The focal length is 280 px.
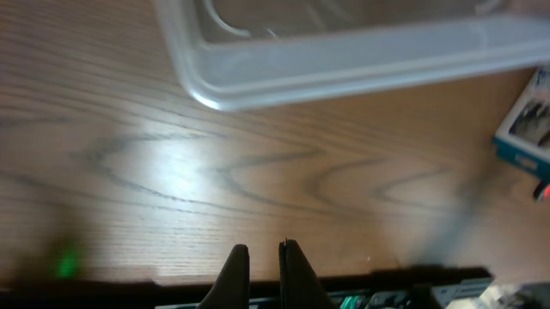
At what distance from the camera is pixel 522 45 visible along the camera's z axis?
29.6 cm

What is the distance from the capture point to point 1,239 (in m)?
0.241

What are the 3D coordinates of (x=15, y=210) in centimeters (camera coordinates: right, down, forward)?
(-22.0, 4.7, 23.3)

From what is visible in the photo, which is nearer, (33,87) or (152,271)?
(33,87)

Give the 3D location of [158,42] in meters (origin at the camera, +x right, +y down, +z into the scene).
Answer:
(-0.086, -0.082, 0.201)

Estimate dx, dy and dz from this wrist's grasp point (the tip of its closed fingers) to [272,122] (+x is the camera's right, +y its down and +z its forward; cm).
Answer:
(-0.3, -6.4, 16.4)

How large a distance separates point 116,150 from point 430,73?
0.996 ft

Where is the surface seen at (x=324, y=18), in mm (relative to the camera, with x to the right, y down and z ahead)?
(38, -111, 225)

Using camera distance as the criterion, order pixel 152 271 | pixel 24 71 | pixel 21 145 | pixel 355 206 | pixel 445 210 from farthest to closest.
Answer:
pixel 445 210
pixel 355 206
pixel 152 271
pixel 21 145
pixel 24 71

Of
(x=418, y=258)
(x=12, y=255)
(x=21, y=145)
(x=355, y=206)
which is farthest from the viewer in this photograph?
(x=418, y=258)

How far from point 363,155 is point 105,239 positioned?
27.9 cm

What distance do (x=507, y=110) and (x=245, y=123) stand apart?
1.067ft

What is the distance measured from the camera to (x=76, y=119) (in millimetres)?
211

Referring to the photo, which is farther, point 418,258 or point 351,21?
point 418,258

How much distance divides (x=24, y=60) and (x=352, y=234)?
0.373 m

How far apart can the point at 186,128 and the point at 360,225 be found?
0.258 metres

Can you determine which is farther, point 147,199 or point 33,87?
point 147,199

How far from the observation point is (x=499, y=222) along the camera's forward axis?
0.476 m

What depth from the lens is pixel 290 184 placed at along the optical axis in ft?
0.987

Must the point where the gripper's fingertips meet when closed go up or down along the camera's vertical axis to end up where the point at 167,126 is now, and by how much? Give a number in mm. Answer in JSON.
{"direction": "up", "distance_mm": 58}

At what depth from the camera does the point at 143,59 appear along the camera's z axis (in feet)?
0.669

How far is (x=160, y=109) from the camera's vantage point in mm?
225

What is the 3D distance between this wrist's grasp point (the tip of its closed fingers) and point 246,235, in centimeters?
23.6

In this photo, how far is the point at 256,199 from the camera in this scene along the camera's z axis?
299 millimetres

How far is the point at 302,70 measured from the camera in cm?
24.2

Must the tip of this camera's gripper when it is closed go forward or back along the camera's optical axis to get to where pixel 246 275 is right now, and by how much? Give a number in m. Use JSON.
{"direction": "back", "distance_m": 0.021}

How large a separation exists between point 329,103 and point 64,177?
0.240 meters
